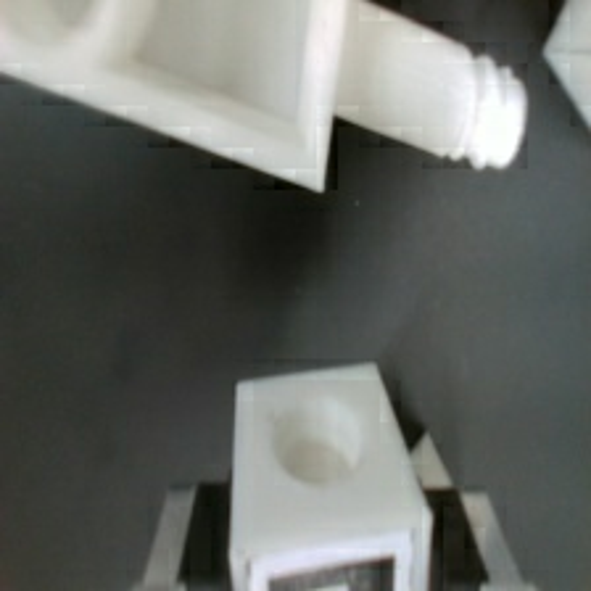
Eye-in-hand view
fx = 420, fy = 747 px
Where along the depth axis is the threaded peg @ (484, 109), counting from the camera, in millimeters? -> Around 92 millimeters.
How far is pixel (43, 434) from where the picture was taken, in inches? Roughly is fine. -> Pixel (43, 434) sits about 5 inches away.
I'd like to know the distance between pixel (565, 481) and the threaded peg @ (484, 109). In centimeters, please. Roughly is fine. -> Around 9 centimeters, point to point.
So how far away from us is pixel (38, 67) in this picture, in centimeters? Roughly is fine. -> About 7 centimeters from the camera.
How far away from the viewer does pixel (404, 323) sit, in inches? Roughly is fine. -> I'd say 5 inches.
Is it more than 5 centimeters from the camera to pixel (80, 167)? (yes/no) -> Yes
